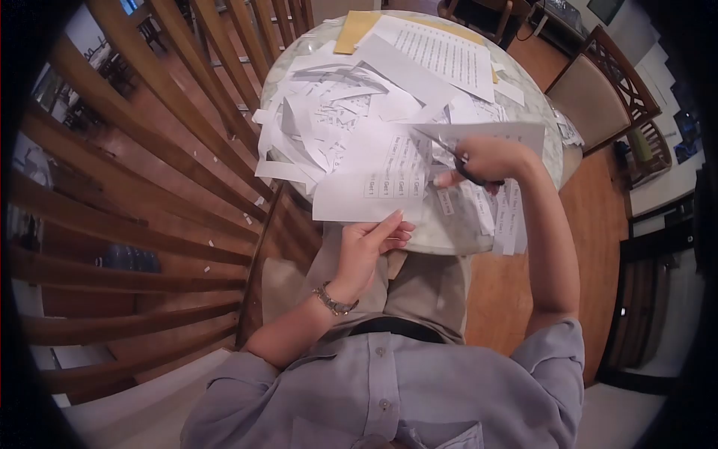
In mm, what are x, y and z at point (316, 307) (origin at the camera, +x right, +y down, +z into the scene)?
(-51, 99, 251)

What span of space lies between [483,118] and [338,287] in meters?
0.384

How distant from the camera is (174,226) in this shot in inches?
43.12

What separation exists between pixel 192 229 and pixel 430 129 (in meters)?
1.335

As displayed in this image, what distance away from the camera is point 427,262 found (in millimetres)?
417

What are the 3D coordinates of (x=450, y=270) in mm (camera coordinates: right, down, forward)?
(167, 90, 397)

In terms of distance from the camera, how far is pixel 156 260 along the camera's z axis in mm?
1011

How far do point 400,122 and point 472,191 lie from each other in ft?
0.522

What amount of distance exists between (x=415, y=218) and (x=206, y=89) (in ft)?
1.909

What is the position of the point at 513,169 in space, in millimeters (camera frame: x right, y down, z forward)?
(147, -50, 182)

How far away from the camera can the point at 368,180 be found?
259 mm

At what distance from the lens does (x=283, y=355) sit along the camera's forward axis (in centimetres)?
24.9

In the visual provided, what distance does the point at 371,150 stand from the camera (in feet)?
1.091

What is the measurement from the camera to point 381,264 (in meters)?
0.456

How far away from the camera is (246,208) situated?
815 mm

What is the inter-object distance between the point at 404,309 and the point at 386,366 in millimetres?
189

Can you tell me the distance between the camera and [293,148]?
1.114ft

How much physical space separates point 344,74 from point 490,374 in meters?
0.507
